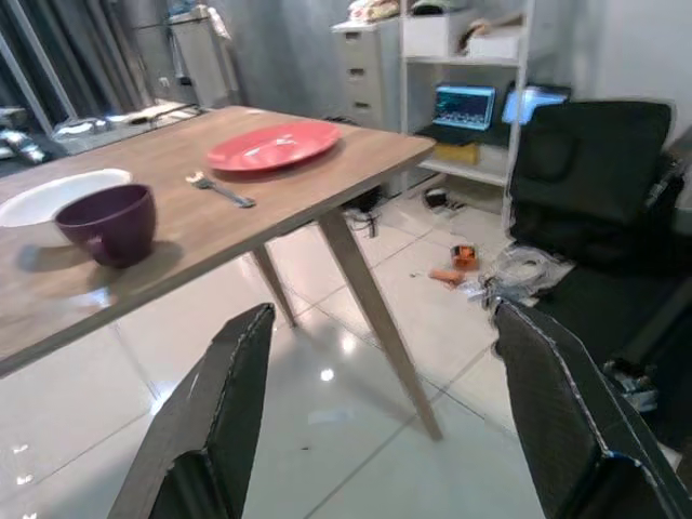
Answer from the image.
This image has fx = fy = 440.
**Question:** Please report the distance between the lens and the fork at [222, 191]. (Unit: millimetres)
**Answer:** 606

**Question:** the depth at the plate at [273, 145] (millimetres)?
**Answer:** 752

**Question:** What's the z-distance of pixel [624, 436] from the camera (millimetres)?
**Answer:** 66

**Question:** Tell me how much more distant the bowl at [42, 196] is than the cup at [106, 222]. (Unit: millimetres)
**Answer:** 173

